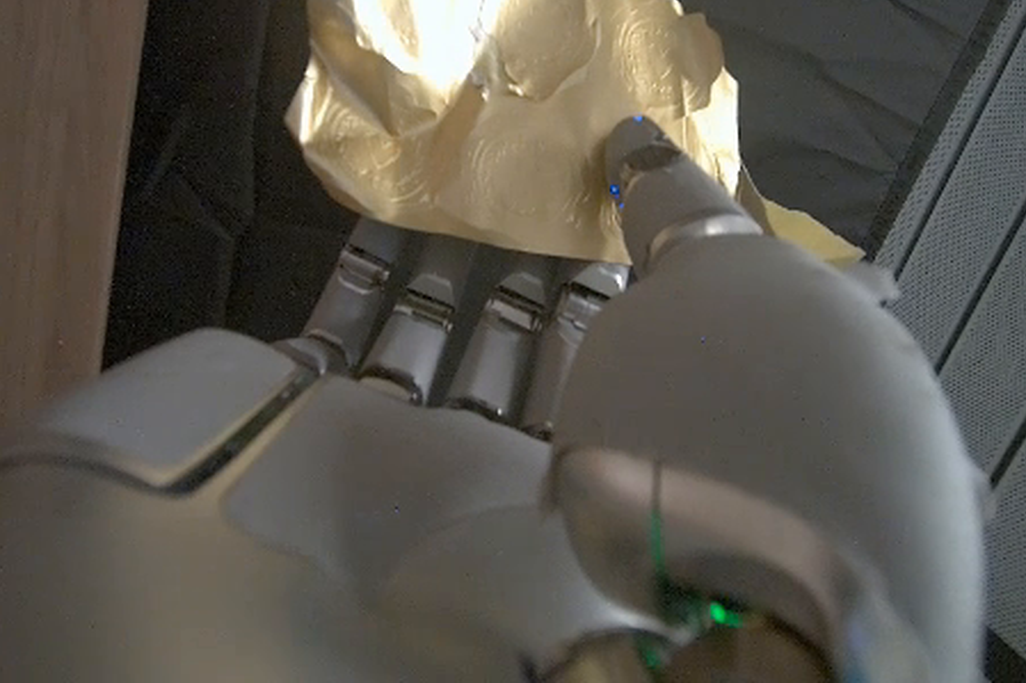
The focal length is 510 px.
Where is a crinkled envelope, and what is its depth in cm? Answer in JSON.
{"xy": [492, 46], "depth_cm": 13.1}
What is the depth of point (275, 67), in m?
0.475
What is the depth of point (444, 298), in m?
0.126
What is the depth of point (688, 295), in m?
0.065
